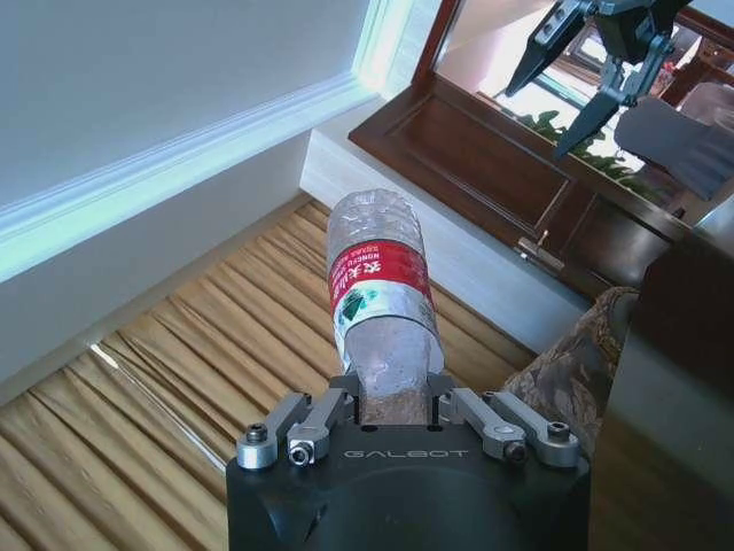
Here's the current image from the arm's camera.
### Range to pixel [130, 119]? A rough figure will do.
178cm

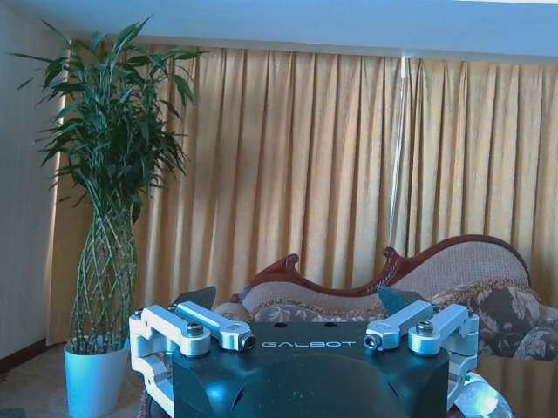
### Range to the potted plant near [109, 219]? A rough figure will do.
185cm

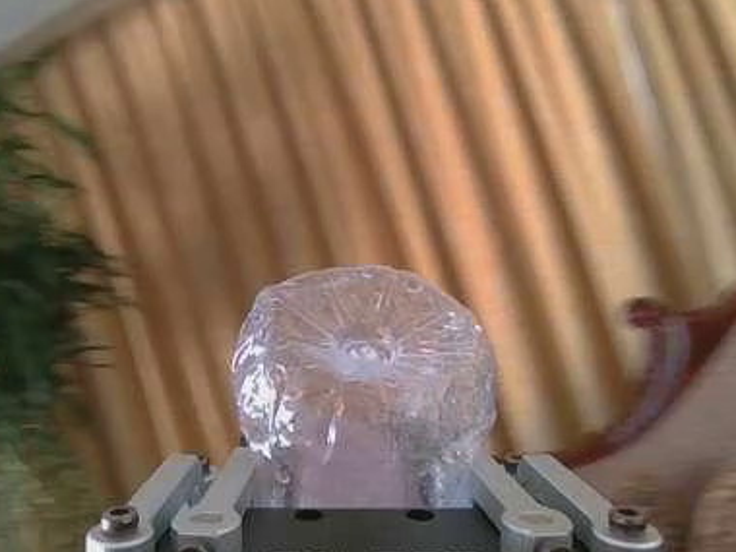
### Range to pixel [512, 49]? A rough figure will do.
212cm

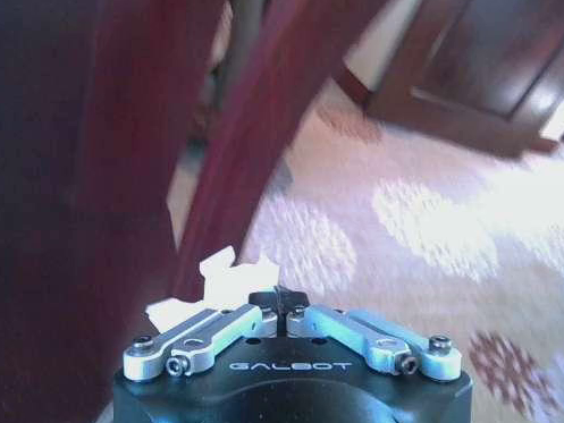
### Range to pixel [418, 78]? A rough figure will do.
166cm

